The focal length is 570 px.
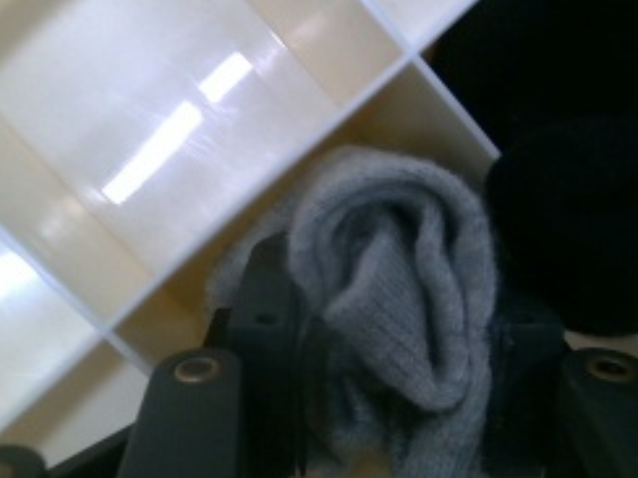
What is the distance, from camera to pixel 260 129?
12.4 centimetres

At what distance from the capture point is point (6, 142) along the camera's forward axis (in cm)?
11.2

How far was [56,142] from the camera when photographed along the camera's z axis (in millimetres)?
118

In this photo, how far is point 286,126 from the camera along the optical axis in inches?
4.92

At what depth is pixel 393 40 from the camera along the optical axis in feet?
0.267

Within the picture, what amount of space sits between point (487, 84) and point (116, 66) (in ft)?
0.248

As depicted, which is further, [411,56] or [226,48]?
[226,48]

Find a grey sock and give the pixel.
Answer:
(406, 309)

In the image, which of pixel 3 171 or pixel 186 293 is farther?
pixel 186 293

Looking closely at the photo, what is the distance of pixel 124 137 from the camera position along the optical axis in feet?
0.394

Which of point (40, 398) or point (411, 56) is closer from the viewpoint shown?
point (411, 56)

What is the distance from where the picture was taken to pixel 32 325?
0.391 feet

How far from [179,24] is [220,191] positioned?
36 mm

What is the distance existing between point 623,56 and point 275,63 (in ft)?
0.234

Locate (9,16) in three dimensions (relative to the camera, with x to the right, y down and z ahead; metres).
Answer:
(-0.063, -0.045, 0.115)

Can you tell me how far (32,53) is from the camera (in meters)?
0.116

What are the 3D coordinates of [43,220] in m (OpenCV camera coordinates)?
(-0.045, -0.003, 0.093)
